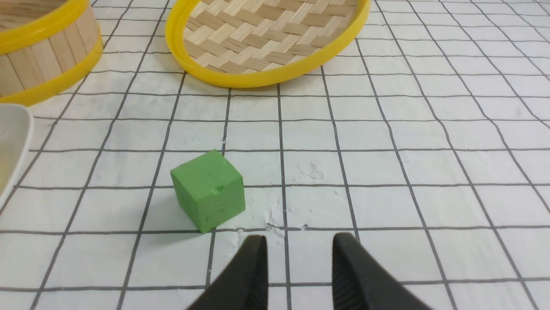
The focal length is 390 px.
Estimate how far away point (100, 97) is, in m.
0.370
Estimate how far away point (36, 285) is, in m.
0.229
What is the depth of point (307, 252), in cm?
25.1
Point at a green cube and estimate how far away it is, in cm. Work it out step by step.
Position in the image: (208, 189)
Endpoints: (192, 159), (228, 220)
Size in pixels = √((228 − 192)² + (220 − 159)²) = 71 px
Physical size ≈ 4.7 cm
Depth = focal length × physical size ÷ size in pixels = 390 × 4.7 ÷ 71 = 25.8 cm
